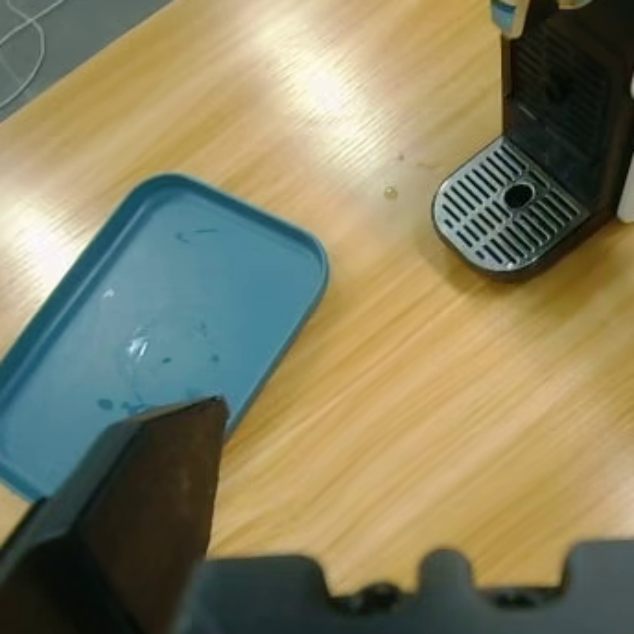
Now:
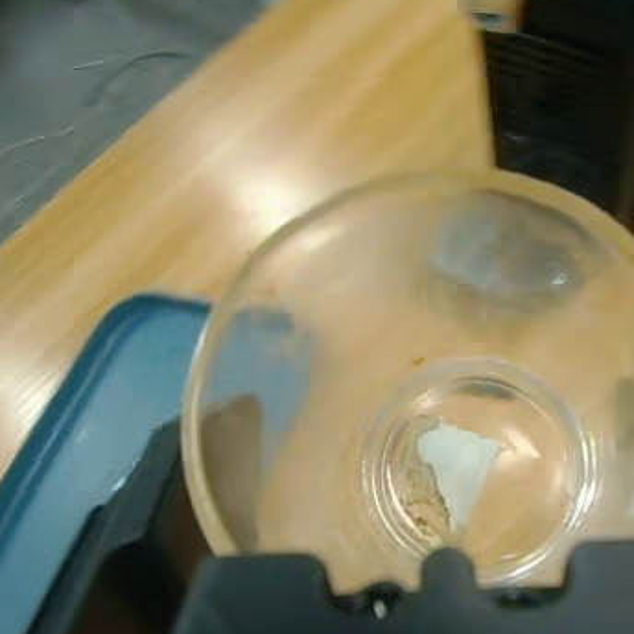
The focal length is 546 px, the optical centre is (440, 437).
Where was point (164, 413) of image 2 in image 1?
[188, 288]
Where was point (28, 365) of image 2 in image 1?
[60, 218]
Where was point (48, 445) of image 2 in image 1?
[75, 295]
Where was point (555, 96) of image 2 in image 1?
[560, 87]
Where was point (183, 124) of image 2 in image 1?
[230, 4]
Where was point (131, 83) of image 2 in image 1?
out of view
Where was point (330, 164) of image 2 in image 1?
[363, 82]
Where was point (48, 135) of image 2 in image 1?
out of view
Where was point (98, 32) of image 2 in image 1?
out of view
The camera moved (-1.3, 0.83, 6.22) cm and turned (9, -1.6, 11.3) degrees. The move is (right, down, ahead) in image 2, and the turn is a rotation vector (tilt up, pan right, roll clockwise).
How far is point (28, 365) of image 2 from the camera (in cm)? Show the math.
Match in image 1: (60, 218)
Lens distortion: small
Corrected for the turn = (60, 218) rotated by (-9, 1.6, -11.3) degrees = (71, 386)
Parallax in x = 71 - 28 = 43 px
Pixels from centre = 71 - 440 = -369 px
Depth = (focal length × move right - pixels from centre × move ahead) / parallax = (546 × (-1.3) - (-369) × 6.22) / 43 = (-709.8 - (-2295.18)) / 43 = 1585.38 / 43 = 36.9 cm
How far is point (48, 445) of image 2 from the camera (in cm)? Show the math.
Match in image 1: (75, 295)
Lens distortion: small
Corrected for the turn = (75, 295) rotated by (-9, 1.6, -11.3) degrees = (91, 454)
Parallax in x = 91 - 48 = 43 px
Pixels from centre = 91 - 440 = -349 px
Depth = (focal length × move right - pixels from centre × move ahead) / parallax = (546 × (-1.3) - (-349) × 6.22) / 43 = (-709.8 - (-2170.78)) / 43 = 1460.98 / 43 = 34.0 cm
